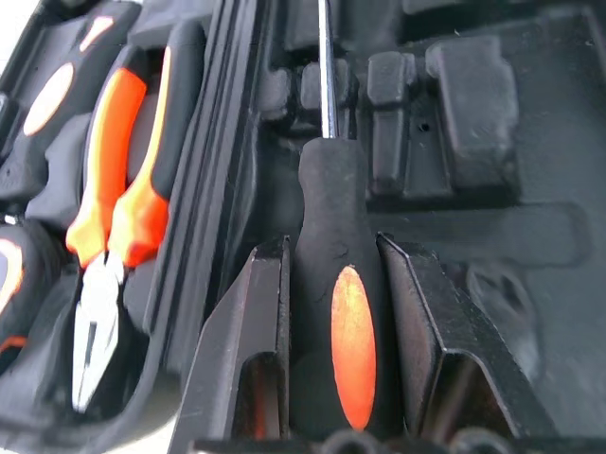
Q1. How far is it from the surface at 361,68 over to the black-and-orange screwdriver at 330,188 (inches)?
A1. 2.5 in

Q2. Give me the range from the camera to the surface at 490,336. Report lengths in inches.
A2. 2.4 in

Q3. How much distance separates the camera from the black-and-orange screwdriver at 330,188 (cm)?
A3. 9.0 cm

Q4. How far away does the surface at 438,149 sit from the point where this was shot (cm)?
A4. 11.2 cm

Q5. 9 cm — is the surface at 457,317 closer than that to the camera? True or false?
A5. true

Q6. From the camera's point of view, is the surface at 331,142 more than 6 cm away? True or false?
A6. true

